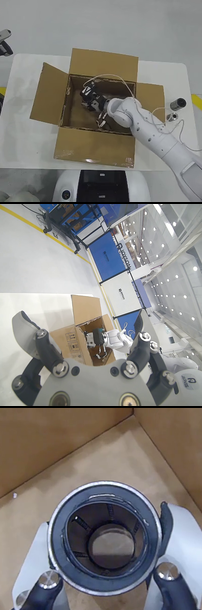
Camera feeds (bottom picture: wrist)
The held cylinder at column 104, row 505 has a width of 4.9cm.
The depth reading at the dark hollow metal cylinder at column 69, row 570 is 9.7cm.
